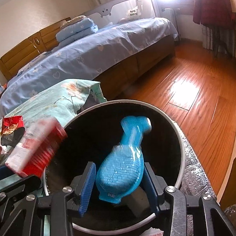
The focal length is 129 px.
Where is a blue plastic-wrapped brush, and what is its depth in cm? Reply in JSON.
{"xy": [124, 164], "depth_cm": 10.9}
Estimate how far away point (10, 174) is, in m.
0.126
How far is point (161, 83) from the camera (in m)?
0.972
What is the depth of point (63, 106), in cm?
25.5
